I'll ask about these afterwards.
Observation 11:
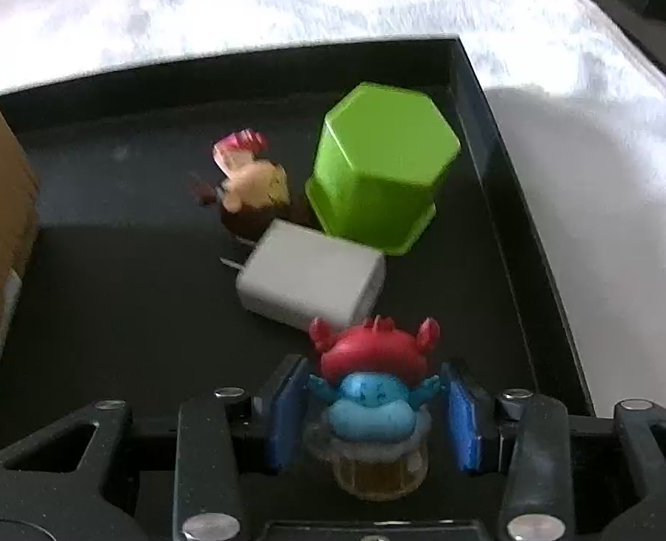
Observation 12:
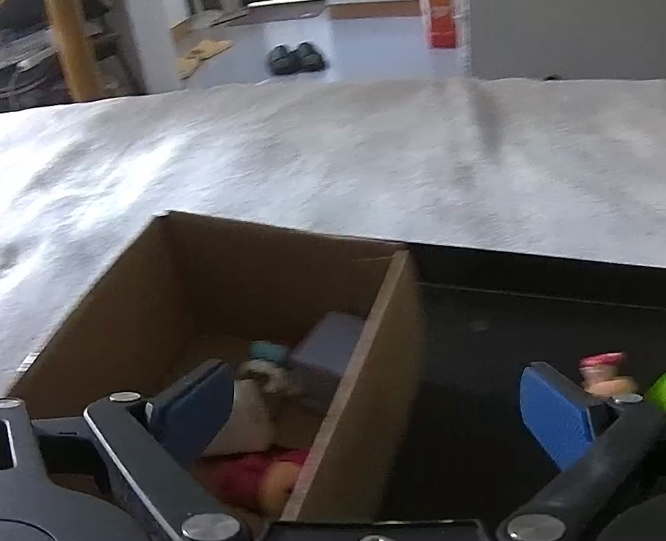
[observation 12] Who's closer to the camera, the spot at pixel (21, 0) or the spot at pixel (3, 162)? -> the spot at pixel (3, 162)
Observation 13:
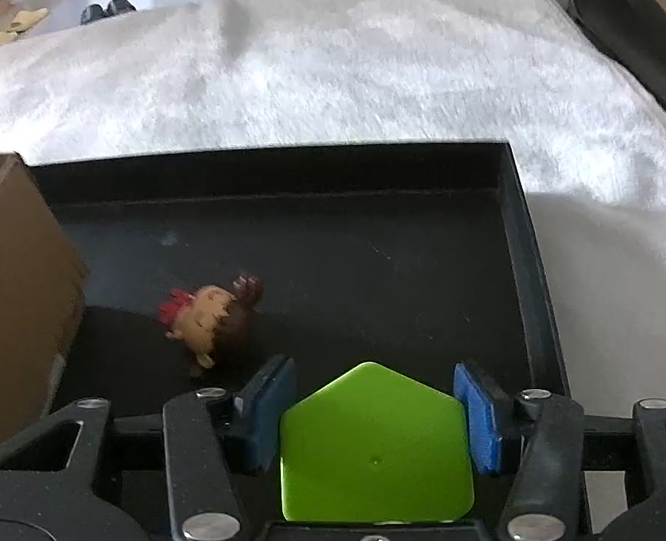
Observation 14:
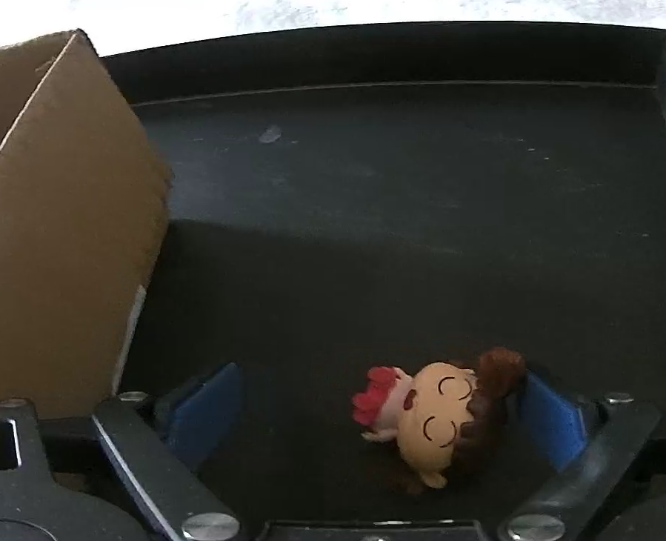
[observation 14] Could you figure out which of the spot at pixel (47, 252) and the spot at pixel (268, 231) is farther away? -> the spot at pixel (268, 231)
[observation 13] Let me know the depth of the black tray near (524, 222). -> 228 millimetres
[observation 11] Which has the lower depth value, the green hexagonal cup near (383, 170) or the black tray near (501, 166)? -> the green hexagonal cup
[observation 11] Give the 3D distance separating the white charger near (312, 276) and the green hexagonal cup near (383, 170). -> 43 millimetres
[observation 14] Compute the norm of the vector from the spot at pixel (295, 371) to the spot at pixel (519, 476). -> 75 millimetres
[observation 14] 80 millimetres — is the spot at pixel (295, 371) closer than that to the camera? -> nope
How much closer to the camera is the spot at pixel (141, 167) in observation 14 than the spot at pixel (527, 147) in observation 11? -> 66 millimetres
